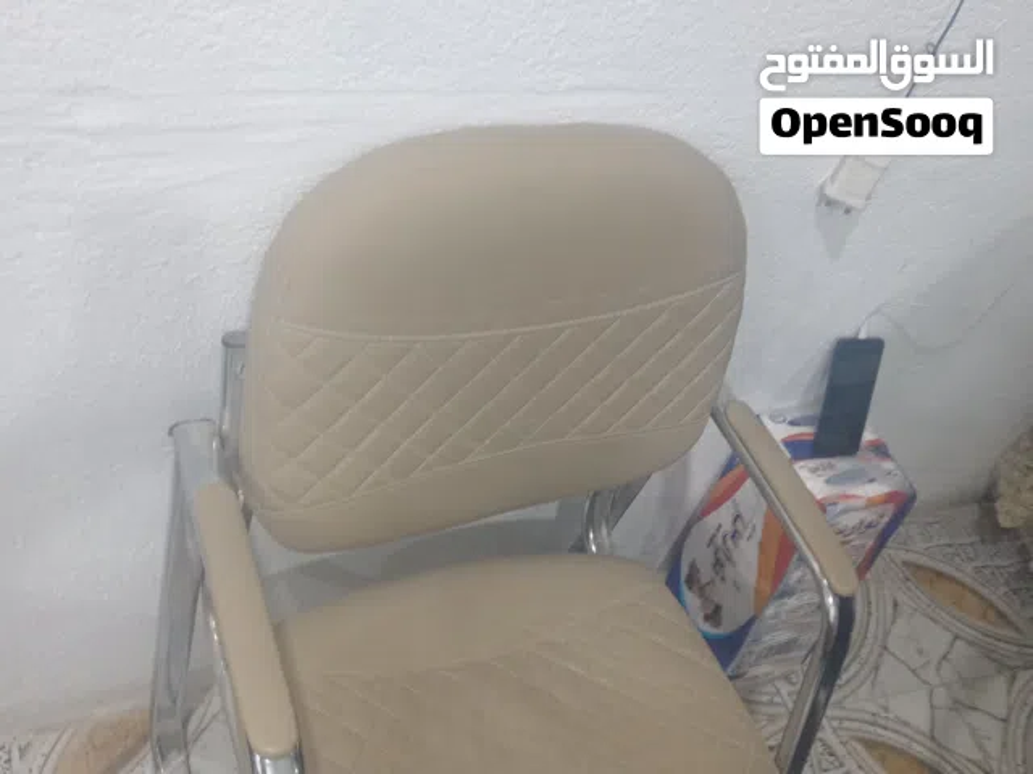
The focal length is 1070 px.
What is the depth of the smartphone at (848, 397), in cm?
135.9
